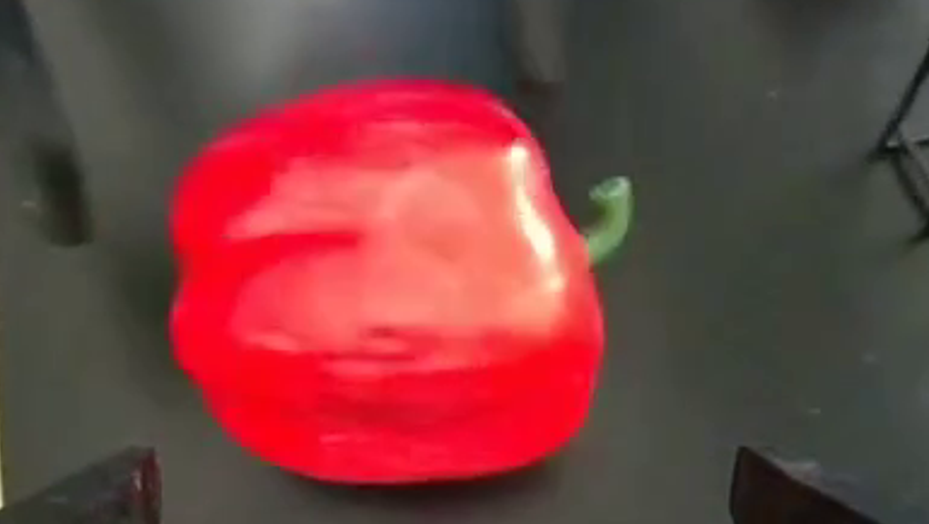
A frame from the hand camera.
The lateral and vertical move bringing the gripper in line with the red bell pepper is 0.5 in to the left and 0.5 in up.
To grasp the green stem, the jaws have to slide right.
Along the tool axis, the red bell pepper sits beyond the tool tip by 1.3 in.
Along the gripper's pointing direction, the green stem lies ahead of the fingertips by 4.3 in.
